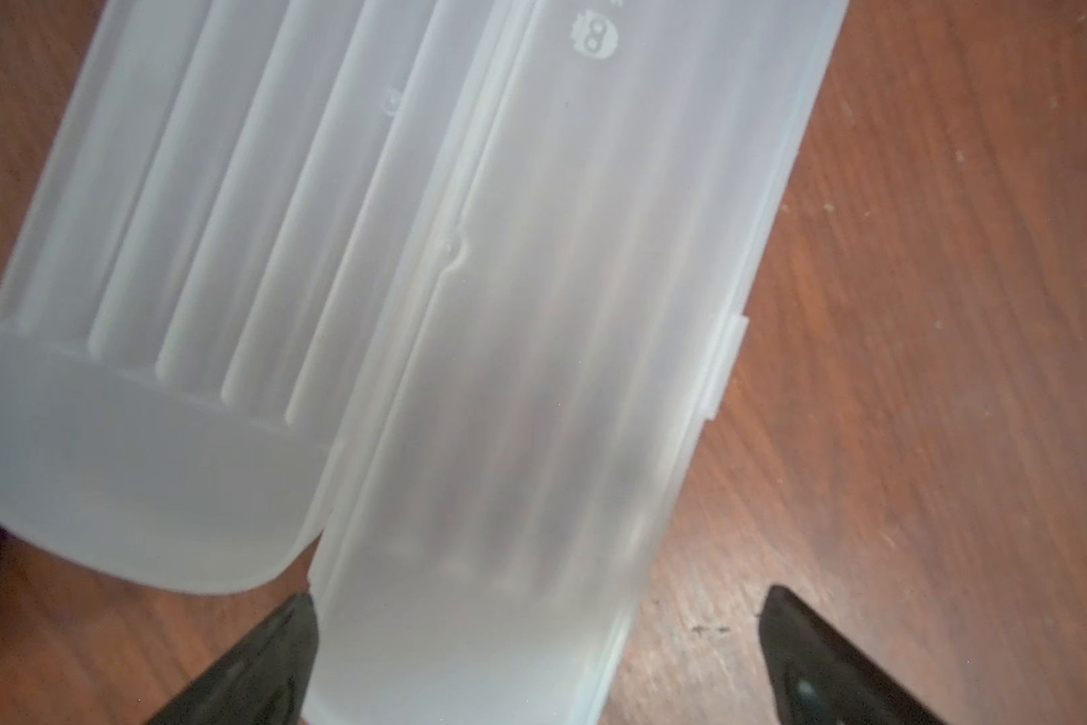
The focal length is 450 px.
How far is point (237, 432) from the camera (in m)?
0.108
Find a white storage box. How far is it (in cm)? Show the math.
Location: (386, 261)
Edges: (58, 136), (723, 387)
Apparent span = sqrt((723 - 58)^2 + (387 - 136)^2) = 711 px
Physical span: about 17.8 cm
Depth = focal length * physical span / apparent span = 450 * 17.8 / 711 = 11.3 cm
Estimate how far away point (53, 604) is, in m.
0.114
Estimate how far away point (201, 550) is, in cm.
10.8
